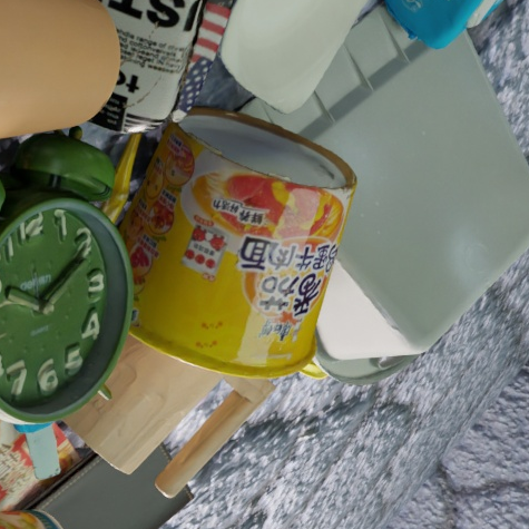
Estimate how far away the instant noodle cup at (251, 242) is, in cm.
57.4
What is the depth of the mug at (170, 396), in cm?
65.6
